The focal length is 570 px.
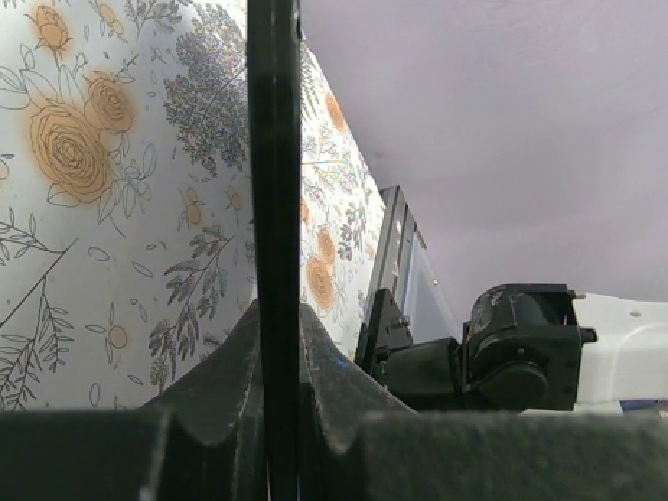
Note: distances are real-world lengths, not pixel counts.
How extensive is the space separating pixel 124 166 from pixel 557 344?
0.906 feet

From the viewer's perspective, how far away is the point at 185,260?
0.27 m

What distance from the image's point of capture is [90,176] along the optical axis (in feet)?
0.74

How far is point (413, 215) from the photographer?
0.71 metres

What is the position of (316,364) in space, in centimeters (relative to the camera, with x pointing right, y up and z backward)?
(-0.3, -2.0, -10.0)

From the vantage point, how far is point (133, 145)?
258 mm

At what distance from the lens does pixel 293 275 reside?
0.244 feet

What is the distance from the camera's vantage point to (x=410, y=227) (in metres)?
0.70

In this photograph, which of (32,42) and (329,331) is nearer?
(32,42)

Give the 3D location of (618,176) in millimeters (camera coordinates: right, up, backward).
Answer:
(306, 80, -633)

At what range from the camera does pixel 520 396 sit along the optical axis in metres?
0.37

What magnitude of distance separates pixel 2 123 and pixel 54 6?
0.239 ft

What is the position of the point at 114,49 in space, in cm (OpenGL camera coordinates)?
(-10.6, 9.7, -26.4)

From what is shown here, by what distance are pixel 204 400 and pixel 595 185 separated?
0.65m

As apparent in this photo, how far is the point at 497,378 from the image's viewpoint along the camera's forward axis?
0.37 m

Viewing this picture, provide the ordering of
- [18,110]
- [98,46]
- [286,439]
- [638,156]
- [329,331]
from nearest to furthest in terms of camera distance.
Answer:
[286,439]
[18,110]
[98,46]
[329,331]
[638,156]

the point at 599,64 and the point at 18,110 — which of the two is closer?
the point at 18,110

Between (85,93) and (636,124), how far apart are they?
21.83 inches

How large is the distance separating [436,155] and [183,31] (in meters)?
0.38

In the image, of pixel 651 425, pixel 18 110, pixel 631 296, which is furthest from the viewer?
pixel 631 296

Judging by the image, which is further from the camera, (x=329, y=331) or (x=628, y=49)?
(x=628, y=49)

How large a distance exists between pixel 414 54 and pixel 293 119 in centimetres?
56.2

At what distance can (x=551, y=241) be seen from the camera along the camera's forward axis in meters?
0.69
